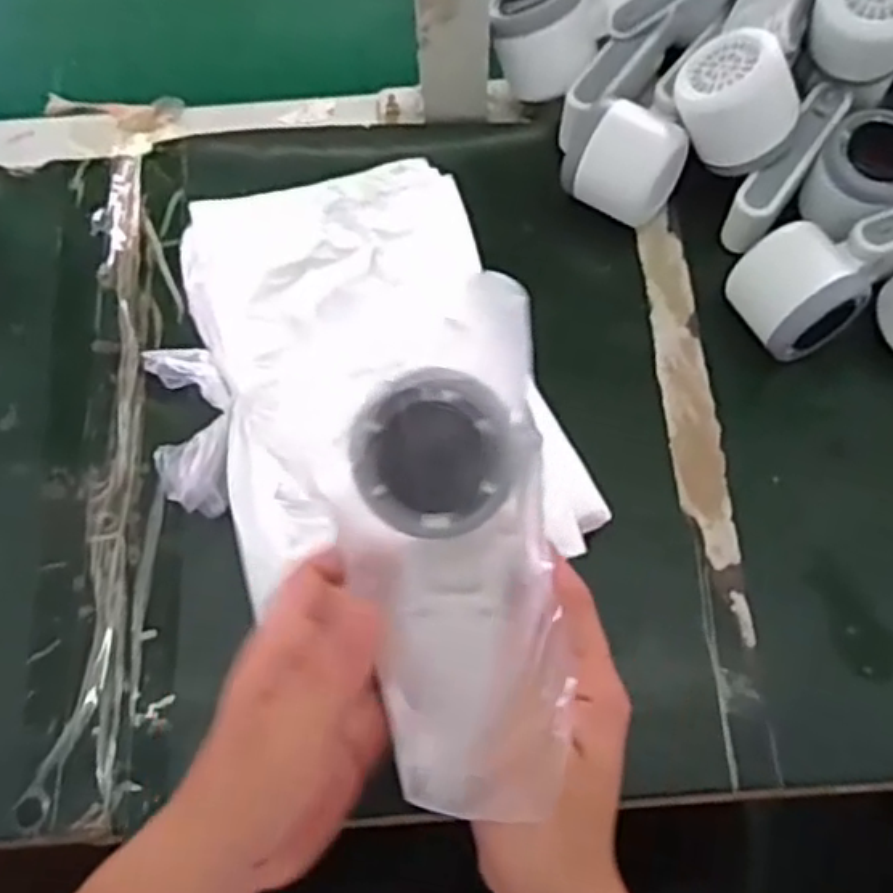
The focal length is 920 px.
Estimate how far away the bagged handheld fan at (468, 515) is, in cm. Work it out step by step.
Opposite edges: (472, 281), (533, 821)
Real size ≈ 19.1 cm
Size in the image = √((533 - 472)² + (821 - 281)²) = 543 px
Distance from the camera = focal length · real size / size in the image = 920 · 19.1 / 543 = 32.4 cm
